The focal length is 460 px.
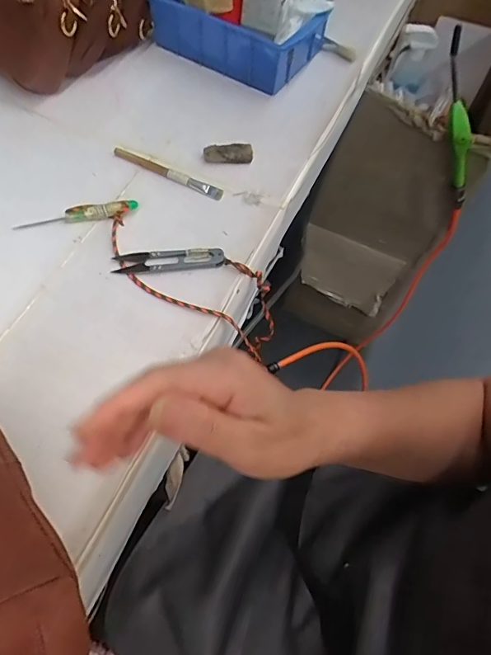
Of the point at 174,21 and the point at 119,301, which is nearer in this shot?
the point at 119,301

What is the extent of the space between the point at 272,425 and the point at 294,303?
101.2 centimetres

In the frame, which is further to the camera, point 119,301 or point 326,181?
point 326,181

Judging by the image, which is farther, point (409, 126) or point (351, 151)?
point (351, 151)

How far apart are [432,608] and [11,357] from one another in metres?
0.36

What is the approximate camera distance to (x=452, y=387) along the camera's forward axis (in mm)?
379

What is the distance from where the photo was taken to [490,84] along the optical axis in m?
0.92

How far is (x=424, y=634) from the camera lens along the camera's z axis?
27.7 cm

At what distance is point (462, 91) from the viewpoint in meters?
0.97

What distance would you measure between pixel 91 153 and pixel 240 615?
49.7 centimetres

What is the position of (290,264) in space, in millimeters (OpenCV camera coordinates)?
(96, -135, 985)

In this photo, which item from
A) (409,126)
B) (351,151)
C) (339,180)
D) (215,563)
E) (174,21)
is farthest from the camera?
(339,180)

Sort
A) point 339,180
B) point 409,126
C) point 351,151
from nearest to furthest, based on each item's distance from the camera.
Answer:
point 409,126 < point 351,151 < point 339,180

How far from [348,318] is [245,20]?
80.2 cm

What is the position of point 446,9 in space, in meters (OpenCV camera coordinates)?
(0.404, -0.640, 0.924)

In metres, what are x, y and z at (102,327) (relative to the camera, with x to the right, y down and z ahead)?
(-0.125, 0.000, 0.403)

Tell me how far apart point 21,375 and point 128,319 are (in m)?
0.10

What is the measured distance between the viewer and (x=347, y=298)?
1044 mm

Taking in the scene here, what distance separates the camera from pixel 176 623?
434 mm

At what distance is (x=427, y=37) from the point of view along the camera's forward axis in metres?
0.92

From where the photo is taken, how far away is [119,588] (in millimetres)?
470

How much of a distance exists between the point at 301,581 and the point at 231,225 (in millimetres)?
351

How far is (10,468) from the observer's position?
0.22 metres
